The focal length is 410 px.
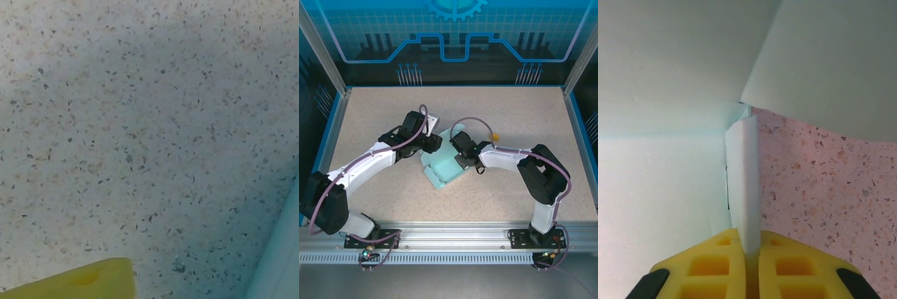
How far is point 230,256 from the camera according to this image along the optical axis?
0.783ft

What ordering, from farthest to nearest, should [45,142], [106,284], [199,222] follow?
[45,142] > [199,222] > [106,284]

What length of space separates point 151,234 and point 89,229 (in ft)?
0.12

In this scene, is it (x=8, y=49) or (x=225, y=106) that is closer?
(x=225, y=106)

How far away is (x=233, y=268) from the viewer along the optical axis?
0.777 feet

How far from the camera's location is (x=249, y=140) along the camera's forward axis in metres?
0.26

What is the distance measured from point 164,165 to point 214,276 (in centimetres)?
7.3

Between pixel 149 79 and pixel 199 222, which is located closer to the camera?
pixel 199 222

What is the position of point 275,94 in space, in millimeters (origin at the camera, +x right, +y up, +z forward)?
(85, 37, 262)

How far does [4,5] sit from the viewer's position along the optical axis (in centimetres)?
29.3

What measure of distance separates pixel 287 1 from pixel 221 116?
0.10 metres

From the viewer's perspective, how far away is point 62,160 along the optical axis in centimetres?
26.2

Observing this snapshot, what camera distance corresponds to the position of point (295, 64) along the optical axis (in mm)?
266

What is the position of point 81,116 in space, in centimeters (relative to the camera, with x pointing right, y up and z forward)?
(-4.2, 2.1, 26.8)

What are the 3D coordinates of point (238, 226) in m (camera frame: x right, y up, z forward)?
(0.054, -0.047, 0.242)

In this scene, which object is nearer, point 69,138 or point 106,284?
point 106,284

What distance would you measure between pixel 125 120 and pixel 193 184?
60 millimetres

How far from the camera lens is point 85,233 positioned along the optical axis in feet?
0.82

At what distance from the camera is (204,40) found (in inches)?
10.83

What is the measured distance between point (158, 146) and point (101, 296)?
186 millimetres

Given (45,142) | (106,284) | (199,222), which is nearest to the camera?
(106,284)

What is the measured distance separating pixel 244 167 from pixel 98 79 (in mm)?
112

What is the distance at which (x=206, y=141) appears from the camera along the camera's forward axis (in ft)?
0.84
